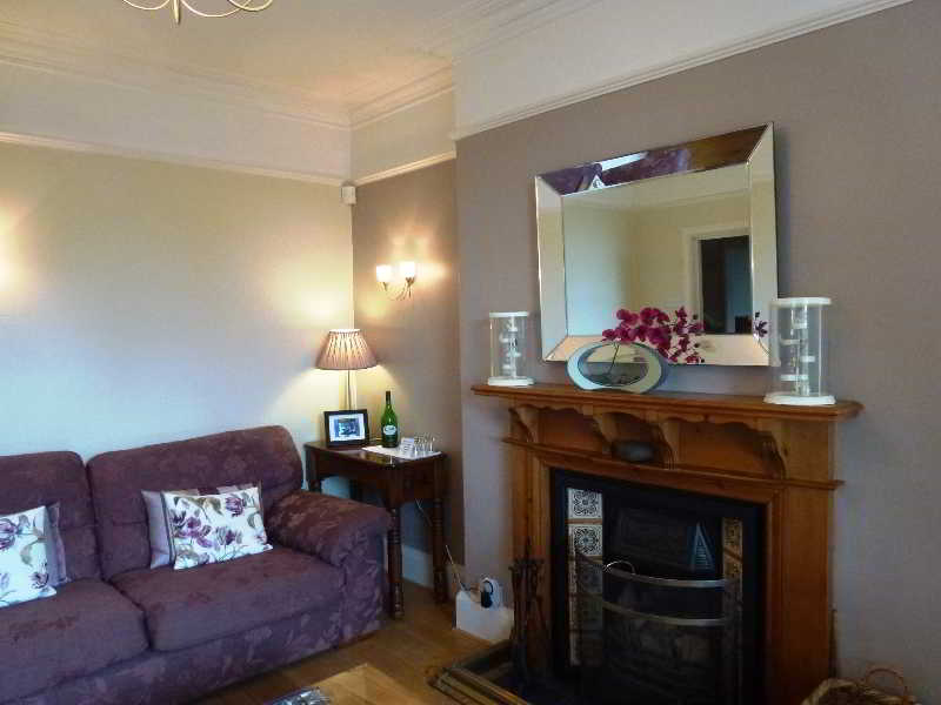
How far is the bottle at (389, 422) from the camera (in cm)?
373.6
